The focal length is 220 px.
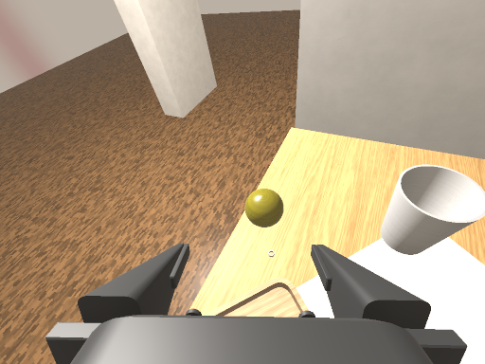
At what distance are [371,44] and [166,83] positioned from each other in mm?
1635

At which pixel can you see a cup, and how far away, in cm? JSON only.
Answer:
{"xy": [434, 198], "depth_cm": 31.2}

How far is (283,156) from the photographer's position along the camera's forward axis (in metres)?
0.507

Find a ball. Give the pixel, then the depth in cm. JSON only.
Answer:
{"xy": [264, 208], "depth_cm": 34.9}

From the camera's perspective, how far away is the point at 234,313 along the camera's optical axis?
30.7cm

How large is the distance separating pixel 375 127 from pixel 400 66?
14.5 cm

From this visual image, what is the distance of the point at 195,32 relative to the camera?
5.965 feet

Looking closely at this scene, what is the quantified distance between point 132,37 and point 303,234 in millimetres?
1844

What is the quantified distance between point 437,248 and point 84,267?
4.571 ft

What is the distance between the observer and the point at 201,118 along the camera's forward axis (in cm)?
190.1

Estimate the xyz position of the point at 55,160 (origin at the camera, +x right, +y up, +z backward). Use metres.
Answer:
(-1.499, 0.172, -1.788)

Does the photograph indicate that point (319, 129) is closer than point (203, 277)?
Yes

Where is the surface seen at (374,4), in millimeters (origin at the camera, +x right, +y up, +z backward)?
(233, 313, -391)

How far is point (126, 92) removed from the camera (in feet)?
8.141

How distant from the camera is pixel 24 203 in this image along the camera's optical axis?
4.941ft

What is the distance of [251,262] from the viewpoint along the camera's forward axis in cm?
35.7

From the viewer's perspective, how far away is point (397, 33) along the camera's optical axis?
0.405m

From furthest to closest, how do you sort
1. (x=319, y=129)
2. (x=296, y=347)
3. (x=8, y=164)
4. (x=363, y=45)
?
(x=8, y=164)
(x=319, y=129)
(x=363, y=45)
(x=296, y=347)
